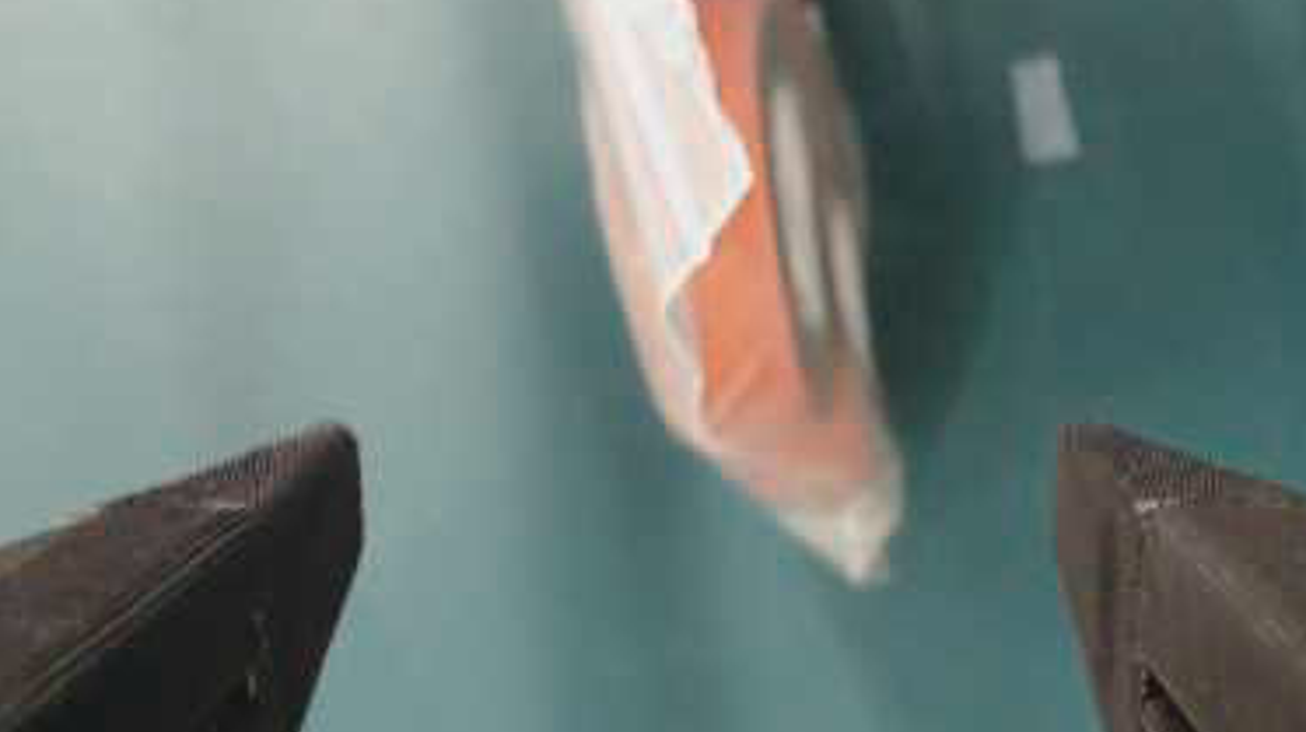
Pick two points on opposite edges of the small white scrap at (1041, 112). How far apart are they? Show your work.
True size ≈ 2.0 cm
Opposite edges: (1028, 57), (1054, 162)
Apparent size = √((1054 − 1028)² + (162 − 57)²) = 108 px
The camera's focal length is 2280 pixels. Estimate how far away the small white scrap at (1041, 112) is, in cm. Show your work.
Depth = focal length × true size / apparent size = 2280 × 2.0 / 108 = 42.2 cm
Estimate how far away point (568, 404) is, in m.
0.398
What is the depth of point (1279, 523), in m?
0.123
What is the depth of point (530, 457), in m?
0.397
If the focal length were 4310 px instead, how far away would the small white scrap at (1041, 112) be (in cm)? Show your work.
Depth = focal length × true size / apparent size = 4310 × 2.0 / 108 = 79.8 cm
